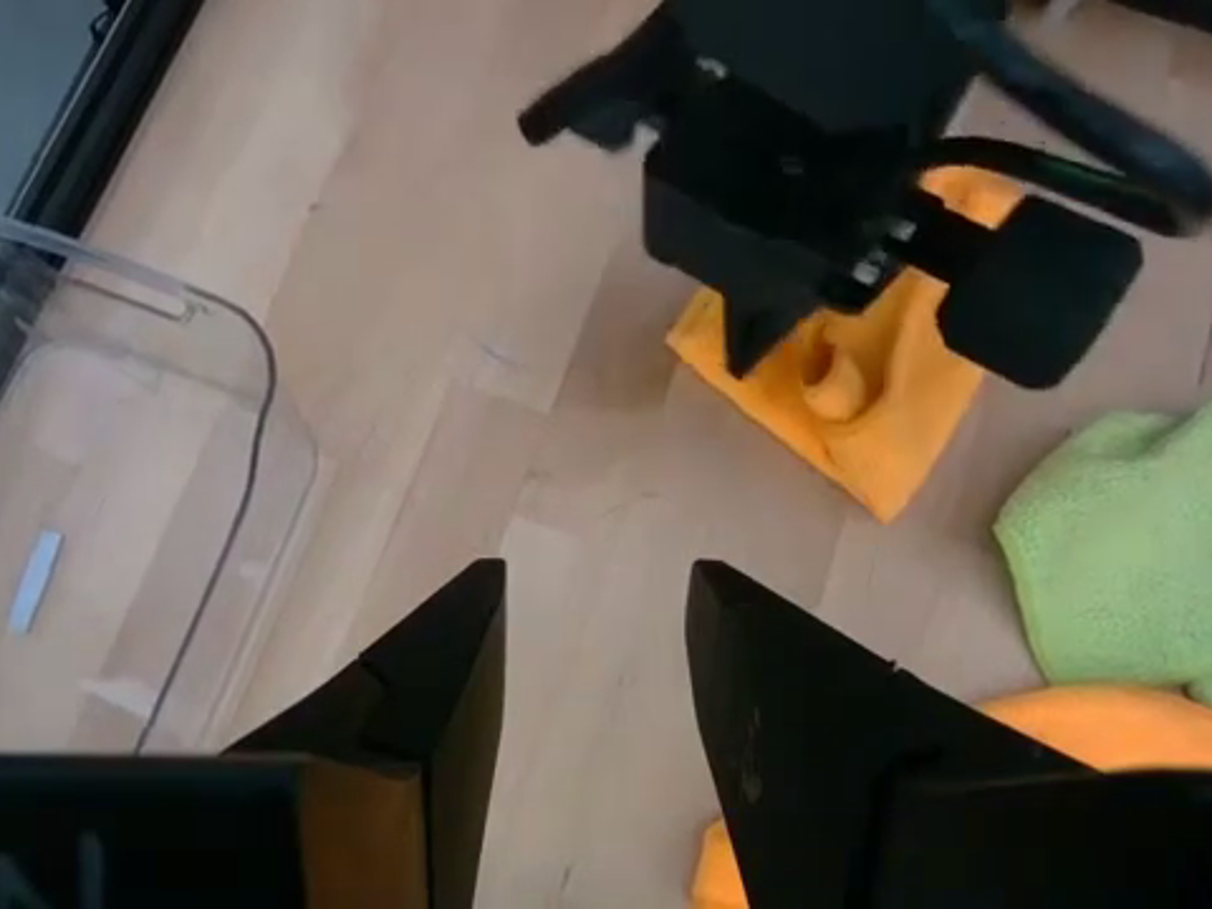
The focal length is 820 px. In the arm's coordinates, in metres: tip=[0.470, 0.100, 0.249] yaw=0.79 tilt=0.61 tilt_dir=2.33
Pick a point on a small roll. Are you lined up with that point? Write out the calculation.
Small roll: at (826, 380)
Where the gripper would land if lowered straight down: (543, 660)
Offset right in the image ≈ 0.119 m
Offset up in the image ≈ 0.112 m
Image right, in the arm's axes = (cos(yaw), sin(yaw)) = (cos(0.79), sin(0.79)) = (0.704, 0.710)
Image up, in the arm's axes = (-sin(yaw), cos(yaw)) = (-0.710, 0.704)
Move = offset right · image right + offset up · image up = 0.119 · (0.704, 0.710) + 0.112 · (-0.710, 0.704) = (0.004, 0.163) m
New position = tip + move = (0.470, 0.100) + (0.004, 0.163) = (0.474, 0.263) m
Distance to move = √(0.004² + 0.163²) = 0.163 m
Lined up (within 0.02 m)? 0.163 ≥ 0.02, so no
